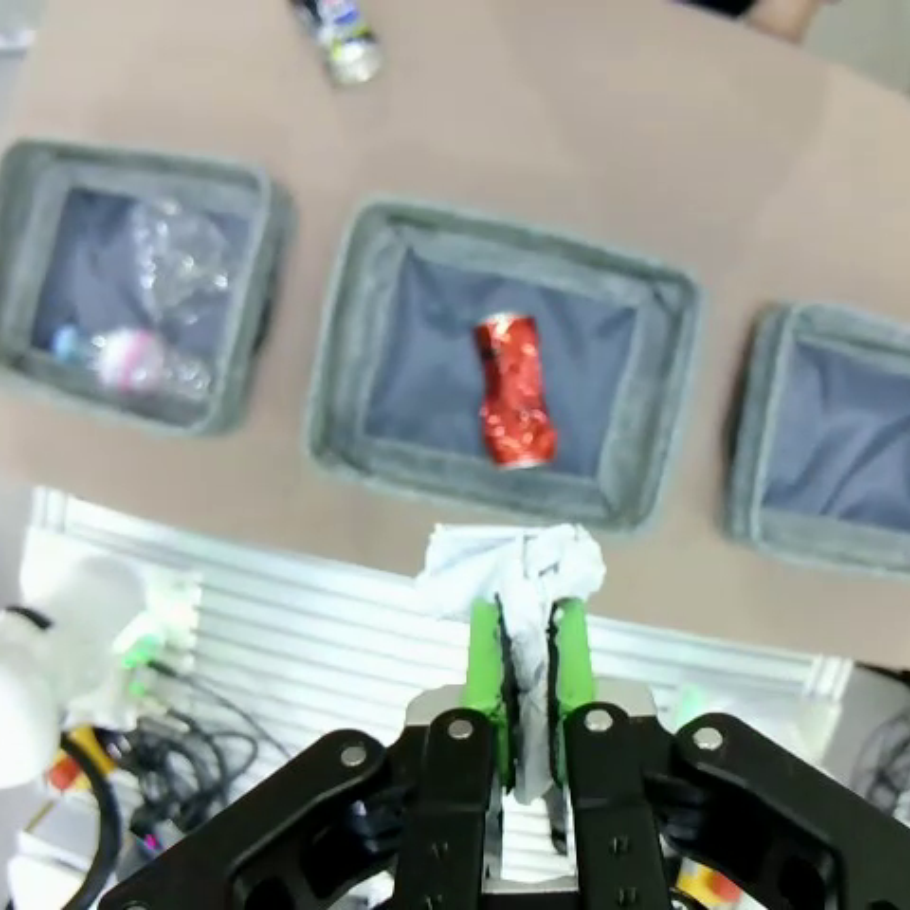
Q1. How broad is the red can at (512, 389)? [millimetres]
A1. 48 mm

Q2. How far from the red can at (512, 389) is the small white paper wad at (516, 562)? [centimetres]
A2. 41.4 cm

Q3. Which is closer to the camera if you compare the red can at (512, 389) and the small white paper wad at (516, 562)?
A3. the small white paper wad

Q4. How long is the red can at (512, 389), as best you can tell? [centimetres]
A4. 12.4 cm

